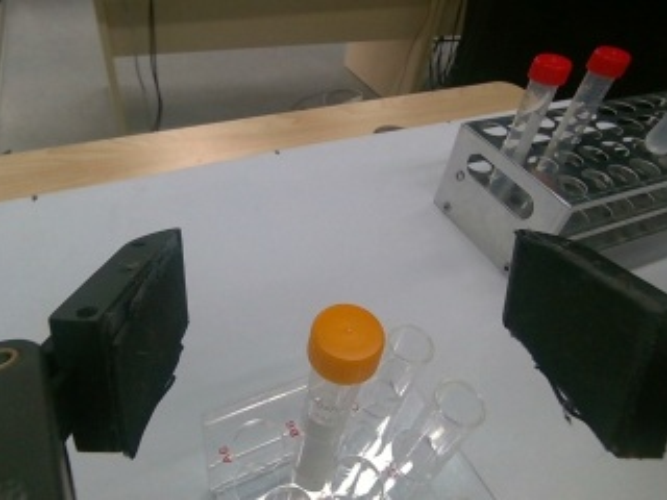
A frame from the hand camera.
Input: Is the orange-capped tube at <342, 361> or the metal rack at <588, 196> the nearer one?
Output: It looks like the orange-capped tube is nearer.
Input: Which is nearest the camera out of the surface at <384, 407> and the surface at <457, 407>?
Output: I'd say the surface at <457, 407>.
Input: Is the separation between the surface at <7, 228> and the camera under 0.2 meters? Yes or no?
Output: No
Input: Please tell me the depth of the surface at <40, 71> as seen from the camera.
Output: I'd say 1.927 meters.
